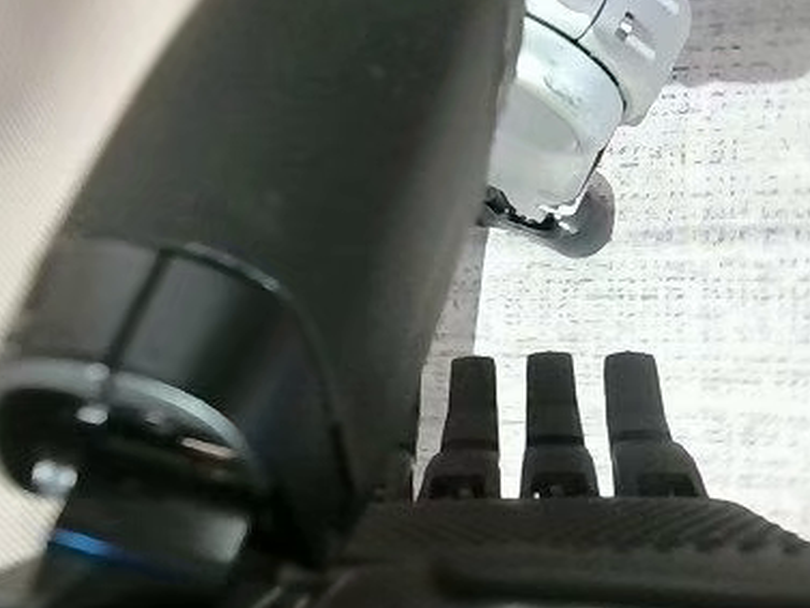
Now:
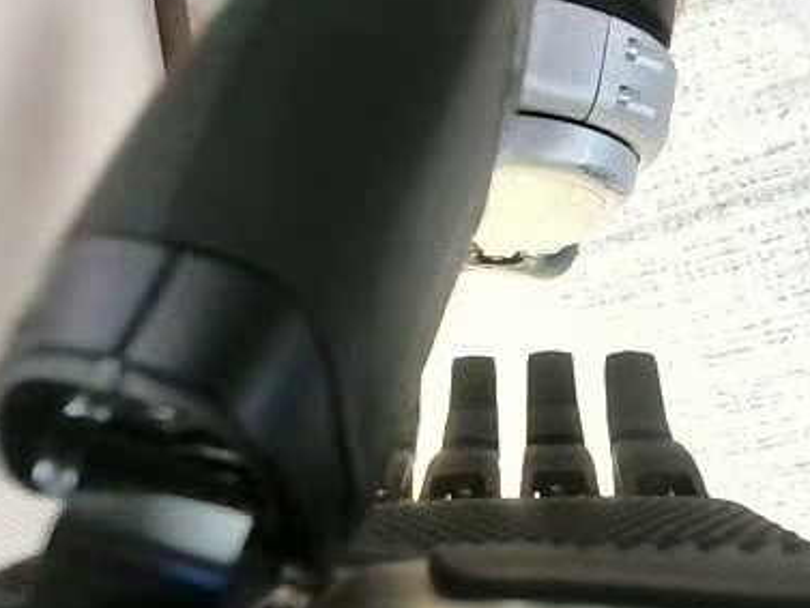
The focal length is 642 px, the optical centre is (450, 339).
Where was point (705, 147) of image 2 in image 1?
[771, 167]
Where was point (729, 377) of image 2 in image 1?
[726, 405]
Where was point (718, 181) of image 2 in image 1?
[774, 205]
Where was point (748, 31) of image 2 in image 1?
out of view
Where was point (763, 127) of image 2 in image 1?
out of view
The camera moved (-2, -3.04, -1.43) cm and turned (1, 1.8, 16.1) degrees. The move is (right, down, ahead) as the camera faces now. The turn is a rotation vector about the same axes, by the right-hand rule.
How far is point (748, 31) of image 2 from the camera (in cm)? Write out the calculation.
Same point in image 1: out of view, so can't triangulate
Depth by eye ≈ 52.0 cm
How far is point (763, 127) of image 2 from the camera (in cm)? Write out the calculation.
Same point in image 1: out of view, so can't triangulate
Depth by eye ≈ 52.2 cm
